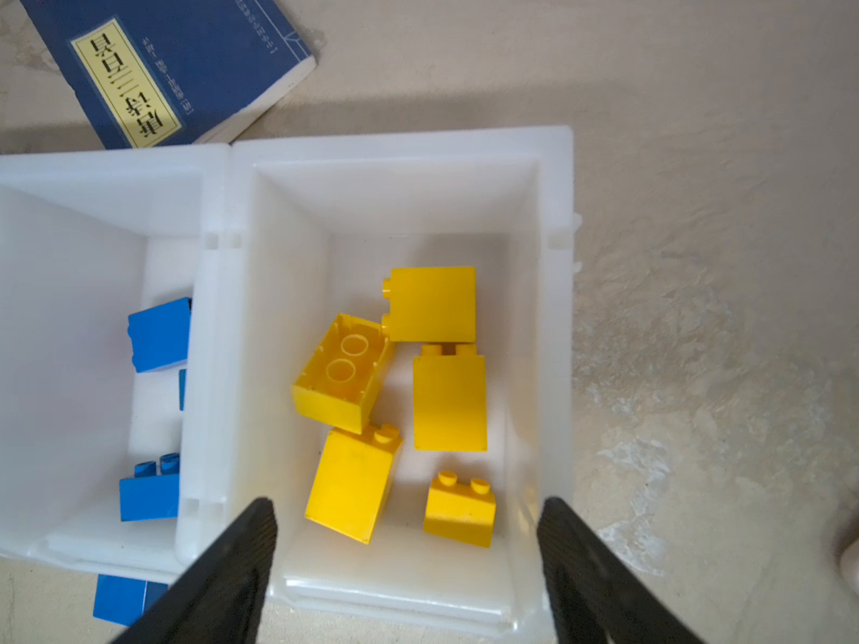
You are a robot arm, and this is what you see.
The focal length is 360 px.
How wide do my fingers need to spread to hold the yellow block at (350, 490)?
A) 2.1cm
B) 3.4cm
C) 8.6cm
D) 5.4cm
B) 3.4cm
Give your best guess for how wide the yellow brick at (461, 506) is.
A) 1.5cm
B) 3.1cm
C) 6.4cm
B) 3.1cm
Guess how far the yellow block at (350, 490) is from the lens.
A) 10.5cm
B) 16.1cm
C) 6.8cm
B) 16.1cm
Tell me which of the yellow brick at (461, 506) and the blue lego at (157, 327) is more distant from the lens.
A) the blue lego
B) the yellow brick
A) the blue lego
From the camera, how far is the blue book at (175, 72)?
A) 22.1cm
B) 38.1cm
A) 22.1cm
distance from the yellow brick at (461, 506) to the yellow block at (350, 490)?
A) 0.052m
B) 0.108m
A) 0.052m
